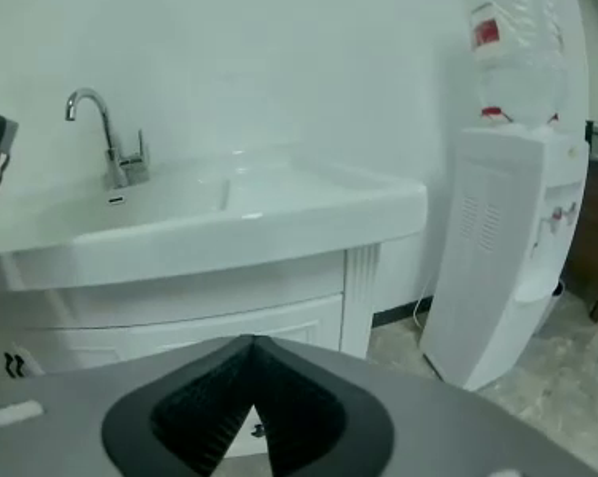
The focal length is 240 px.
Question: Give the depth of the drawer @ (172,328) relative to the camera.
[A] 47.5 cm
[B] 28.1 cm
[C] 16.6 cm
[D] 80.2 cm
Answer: [B] 28.1 cm

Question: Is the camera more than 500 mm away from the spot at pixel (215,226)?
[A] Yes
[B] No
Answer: [B] No

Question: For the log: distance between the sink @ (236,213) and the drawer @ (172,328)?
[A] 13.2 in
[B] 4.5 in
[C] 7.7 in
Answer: [C] 7.7 in

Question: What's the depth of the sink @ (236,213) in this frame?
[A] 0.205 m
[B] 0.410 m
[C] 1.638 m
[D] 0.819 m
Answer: [A] 0.205 m

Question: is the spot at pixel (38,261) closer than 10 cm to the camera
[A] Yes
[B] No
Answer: [B] No

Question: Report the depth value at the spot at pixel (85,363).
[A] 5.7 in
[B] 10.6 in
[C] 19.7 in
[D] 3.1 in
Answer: [B] 10.6 in

